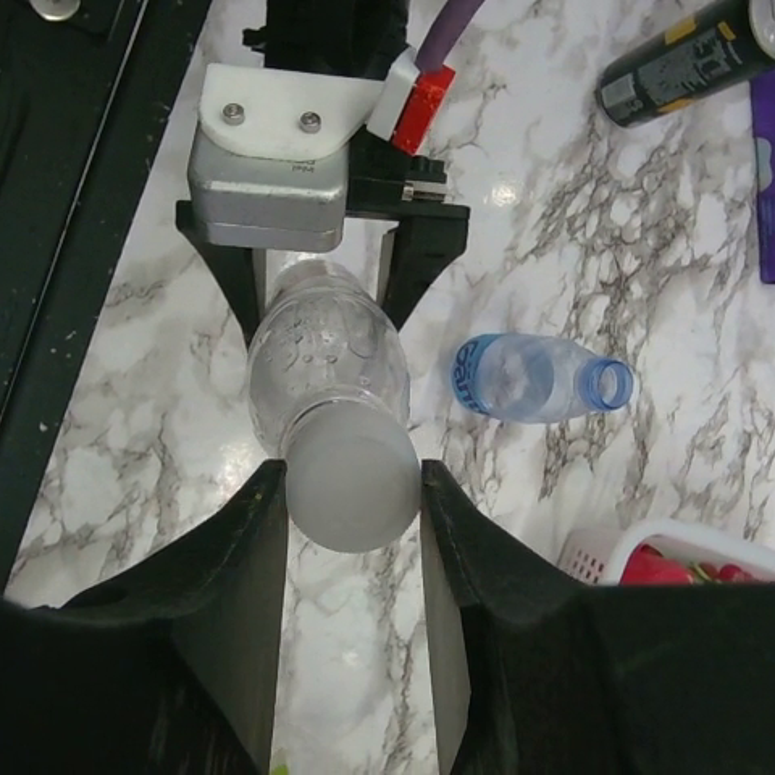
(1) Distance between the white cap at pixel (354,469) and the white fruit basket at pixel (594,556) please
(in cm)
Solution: 41.2 cm
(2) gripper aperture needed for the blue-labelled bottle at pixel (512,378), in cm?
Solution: 5.5 cm
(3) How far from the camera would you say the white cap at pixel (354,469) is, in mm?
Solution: 139 mm
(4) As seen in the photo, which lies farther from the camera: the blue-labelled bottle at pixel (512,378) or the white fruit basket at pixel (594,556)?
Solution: the white fruit basket
